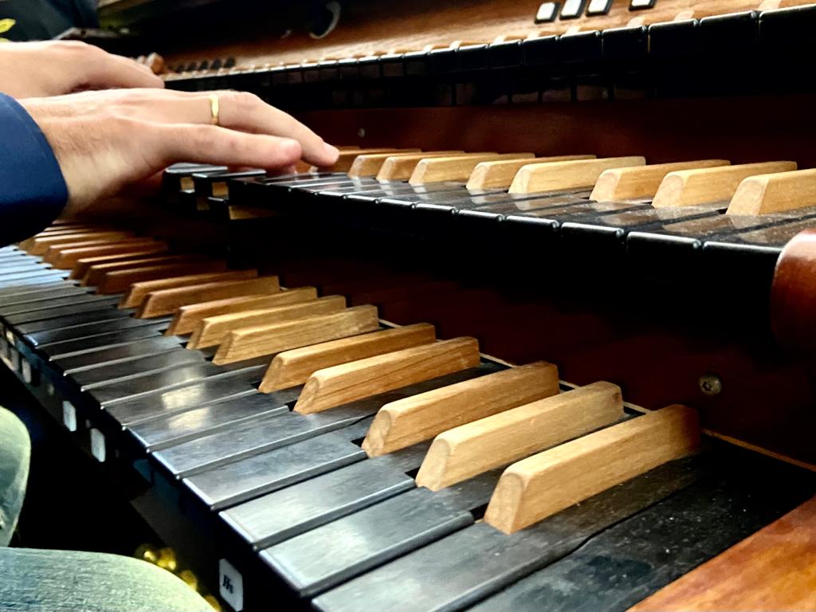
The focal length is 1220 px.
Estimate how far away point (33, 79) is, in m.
0.597
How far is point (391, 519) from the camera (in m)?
0.364
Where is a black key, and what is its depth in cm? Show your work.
Pixel: (288, 429)
Edge pixels: (163, 466), (499, 368)
Size in the image = √((499 - 163)² + (466 - 368)²) = 350 px
Real size ≈ 11.9 cm
Depth = focal length · real size / size in the image = 1220 · 11.9 / 350 = 41.5 cm
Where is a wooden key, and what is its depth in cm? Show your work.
Pixel: (589, 467)
Edge pixels: (484, 514), (697, 419)
Size in the image = √((697 - 484)² + (514 - 419)²) = 233 px
Real size ≈ 7.3 cm
Depth = focal length · real size / size in the image = 1220 · 7.3 / 233 = 38.2 cm
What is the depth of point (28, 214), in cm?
42.7
